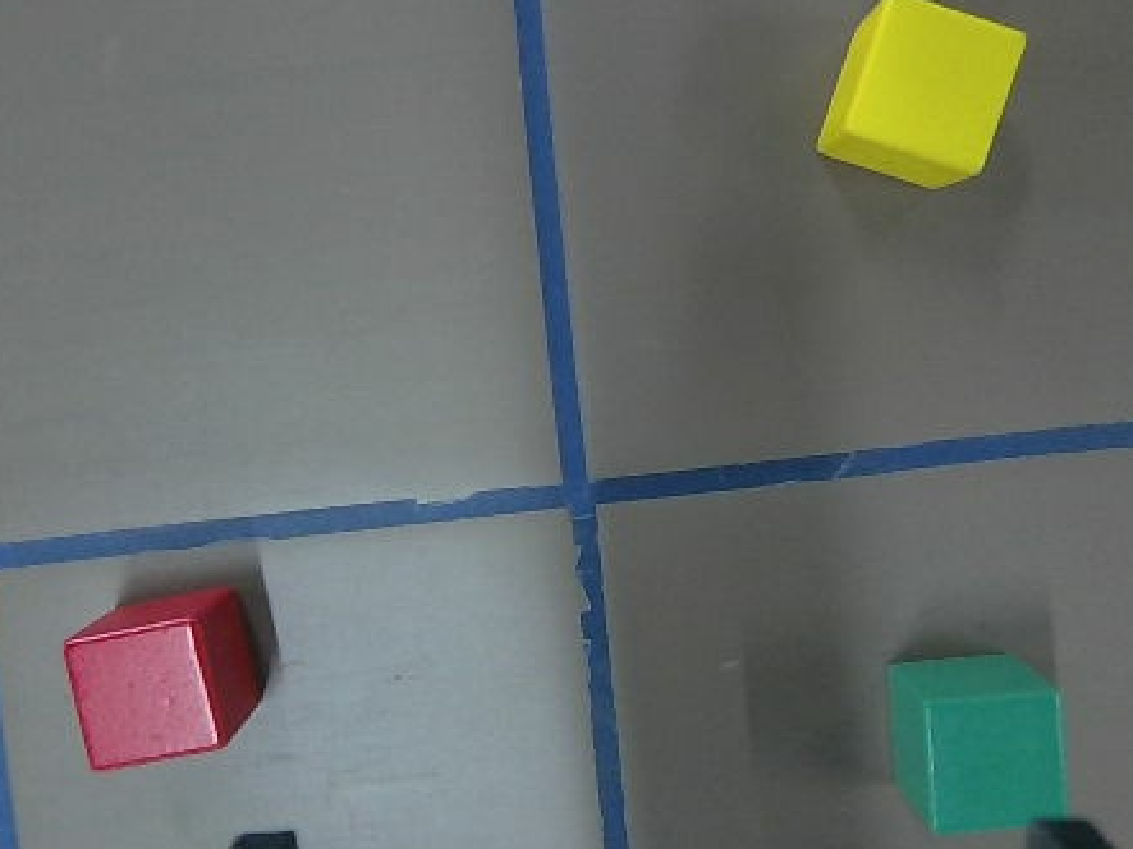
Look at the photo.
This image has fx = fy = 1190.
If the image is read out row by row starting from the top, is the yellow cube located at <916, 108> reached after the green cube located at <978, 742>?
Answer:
no
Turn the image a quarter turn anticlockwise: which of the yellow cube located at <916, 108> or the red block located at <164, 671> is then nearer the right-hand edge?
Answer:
the red block
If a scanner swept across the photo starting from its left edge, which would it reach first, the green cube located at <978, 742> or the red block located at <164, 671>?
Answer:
the red block
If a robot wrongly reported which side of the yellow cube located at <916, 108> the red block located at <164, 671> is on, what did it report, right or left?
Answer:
right
